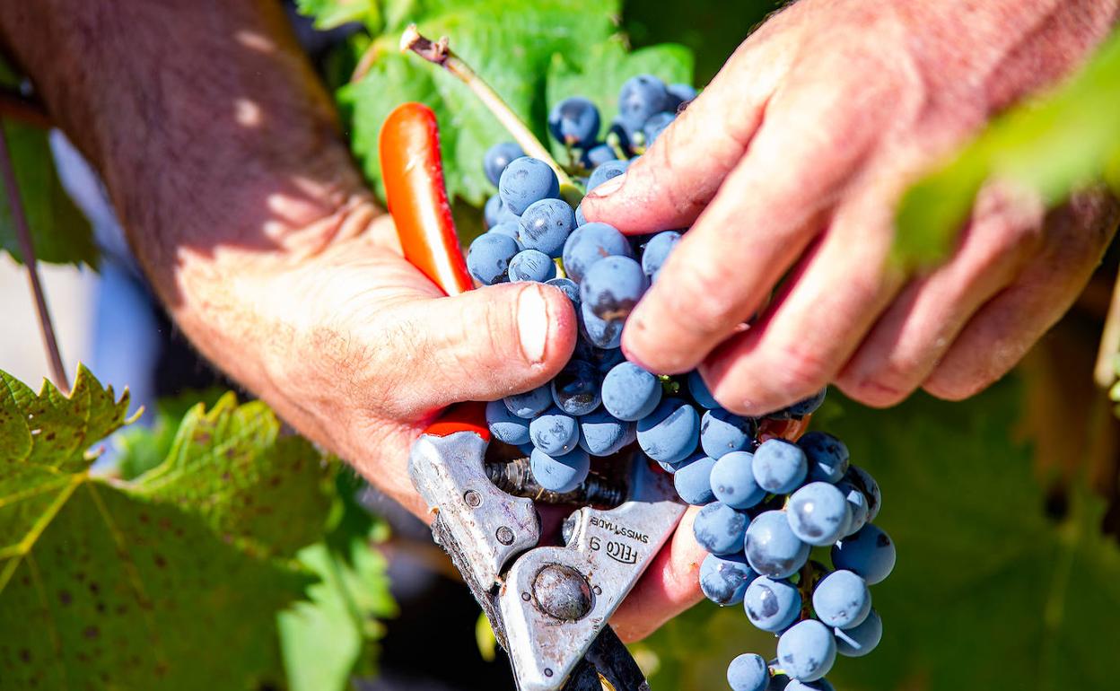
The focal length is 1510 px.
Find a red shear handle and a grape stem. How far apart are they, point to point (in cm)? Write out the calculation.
Red shear handle: at (427, 224), depth ≈ 32.5 cm
Grape stem: at (482, 93), depth ≈ 32.9 cm
Gap across the image ≈ 3.1 cm
Depth gap = 32.9 - 32.5 = 0.4 cm
Straight-line distance = sqrt(gap across the image^2 + depth gap^2) = sqrt(3.1^2 + 0.4^2) = 3.1 cm
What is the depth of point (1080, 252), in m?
0.273
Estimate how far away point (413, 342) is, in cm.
30.6
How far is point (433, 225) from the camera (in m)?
0.324
